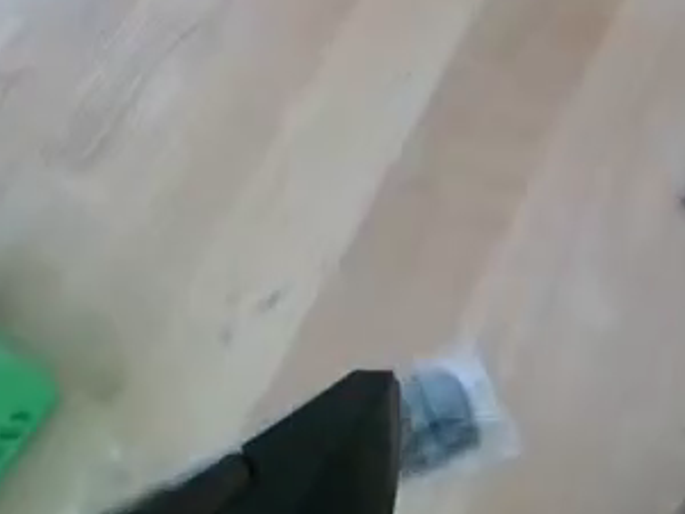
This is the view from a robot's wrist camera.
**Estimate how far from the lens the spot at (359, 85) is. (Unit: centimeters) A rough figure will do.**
Looks like 28 centimeters.

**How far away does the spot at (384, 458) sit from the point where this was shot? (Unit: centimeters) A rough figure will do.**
9 centimeters from the camera.

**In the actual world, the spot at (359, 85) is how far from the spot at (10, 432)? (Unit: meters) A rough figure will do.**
Somewhere around 0.17 meters.

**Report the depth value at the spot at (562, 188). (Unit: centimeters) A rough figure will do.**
Around 24 centimeters.

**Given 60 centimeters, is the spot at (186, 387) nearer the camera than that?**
Yes

